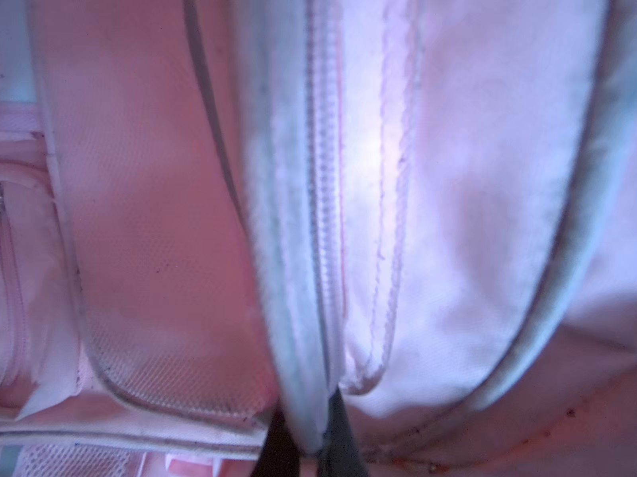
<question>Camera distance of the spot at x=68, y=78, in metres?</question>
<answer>I'd estimate 0.103 m.</answer>
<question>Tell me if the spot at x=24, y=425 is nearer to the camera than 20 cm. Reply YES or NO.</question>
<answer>YES</answer>
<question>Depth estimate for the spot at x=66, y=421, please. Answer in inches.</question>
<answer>Approximately 4.7 in.</answer>
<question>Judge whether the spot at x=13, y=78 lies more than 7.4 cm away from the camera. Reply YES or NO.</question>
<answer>YES</answer>
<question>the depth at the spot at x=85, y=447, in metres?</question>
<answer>0.123 m or so.</answer>
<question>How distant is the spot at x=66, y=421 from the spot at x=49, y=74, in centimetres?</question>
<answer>Looks like 14.2 cm.</answer>
